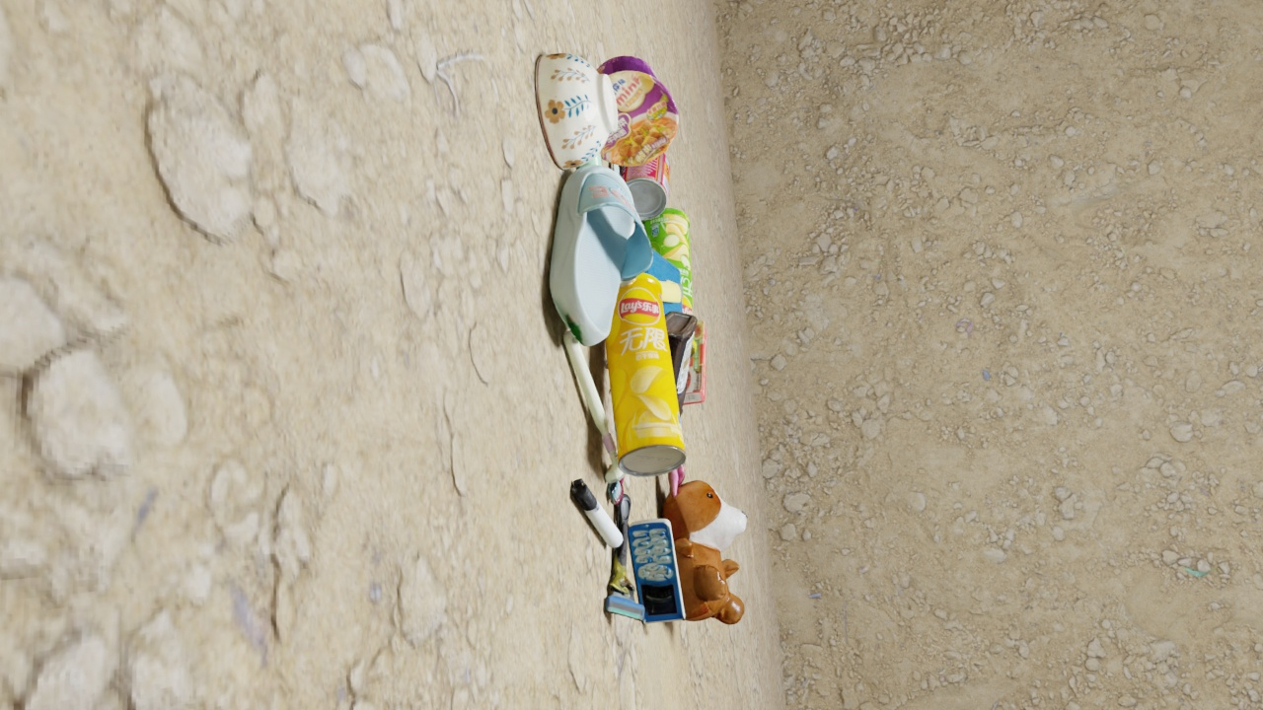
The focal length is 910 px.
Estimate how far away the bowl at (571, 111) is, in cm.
90.2
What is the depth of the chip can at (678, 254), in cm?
126.8
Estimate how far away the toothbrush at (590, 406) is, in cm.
89.7
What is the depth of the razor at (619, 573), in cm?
93.5
